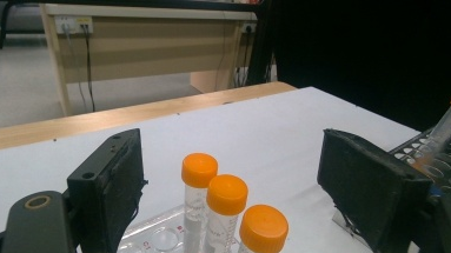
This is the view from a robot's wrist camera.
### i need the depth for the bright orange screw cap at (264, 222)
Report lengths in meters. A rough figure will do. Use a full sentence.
From the viewpoint of this photo, the bright orange screw cap at (264, 222) is 0.11 m away.

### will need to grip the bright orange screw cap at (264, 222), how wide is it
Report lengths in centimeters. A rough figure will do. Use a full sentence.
The true width of the bright orange screw cap at (264, 222) is 2 cm.

